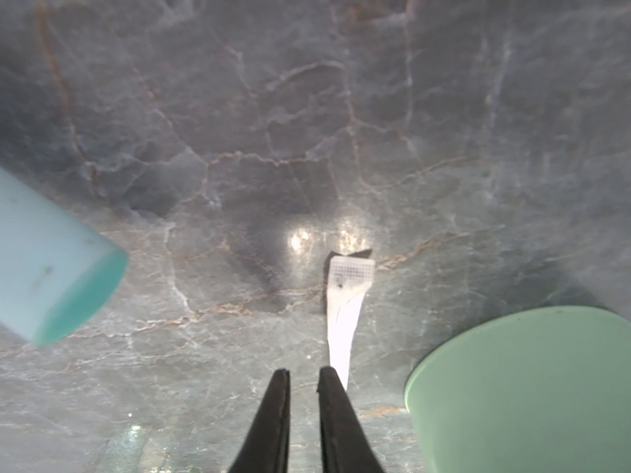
**Question:** Depth-wise, which is further back, pixel (289, 232) or pixel (198, 410)?
**Answer:** pixel (198, 410)

**Question:** Find the depth of pixel (580, 220). Measure in inches. Number only.
**Answer:** 3.6

**Question:** Range to pixel (20, 440), in inches? Number only.
**Answer:** 6.4

**Question:** Straight-line distance, pixel (580, 220) to pixel (196, 427), in inches? Number only.
**Answer:** 8.3

**Question:** Work out how far pixel (196, 427) is from the camera's viewpoint. Measure in inches. Number only.
**Answer:** 6.4

